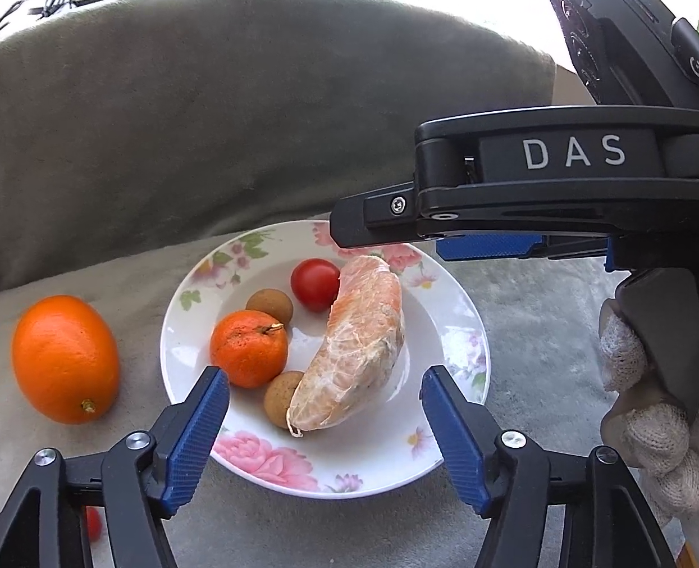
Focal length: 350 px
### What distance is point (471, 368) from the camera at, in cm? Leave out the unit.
17.6

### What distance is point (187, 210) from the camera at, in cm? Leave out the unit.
25.6

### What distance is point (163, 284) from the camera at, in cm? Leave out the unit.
21.3

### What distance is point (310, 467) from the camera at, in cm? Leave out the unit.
13.2

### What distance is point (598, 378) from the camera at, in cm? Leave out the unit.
20.8

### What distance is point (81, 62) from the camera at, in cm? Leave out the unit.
13.2

